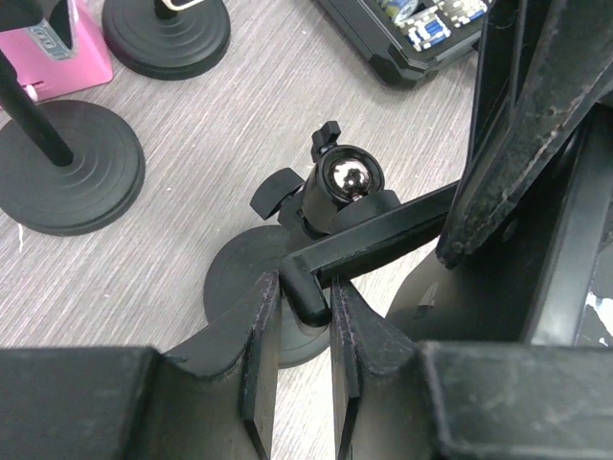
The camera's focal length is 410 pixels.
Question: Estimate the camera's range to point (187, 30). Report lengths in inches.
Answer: 14.6 inches

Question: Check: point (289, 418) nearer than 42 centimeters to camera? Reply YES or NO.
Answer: YES

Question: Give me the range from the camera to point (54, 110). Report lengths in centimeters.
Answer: 32.8 centimeters

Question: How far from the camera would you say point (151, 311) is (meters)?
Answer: 0.316 meters

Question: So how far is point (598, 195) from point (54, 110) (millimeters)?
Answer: 369 millimeters

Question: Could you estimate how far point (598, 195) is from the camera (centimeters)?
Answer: 7.2 centimeters

